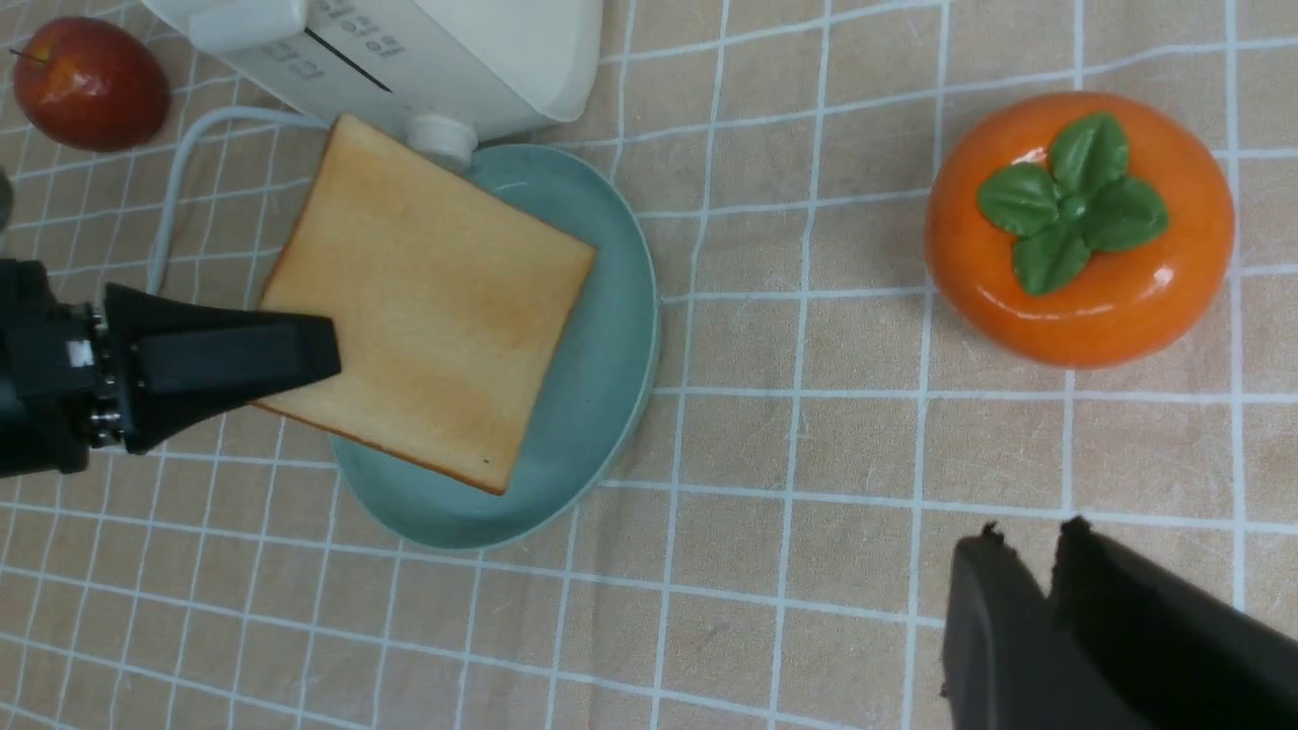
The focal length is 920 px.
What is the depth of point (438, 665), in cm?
42.0
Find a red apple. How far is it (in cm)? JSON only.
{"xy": [92, 80], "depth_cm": 55.9}
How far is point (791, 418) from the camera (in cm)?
36.3
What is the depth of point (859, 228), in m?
0.366
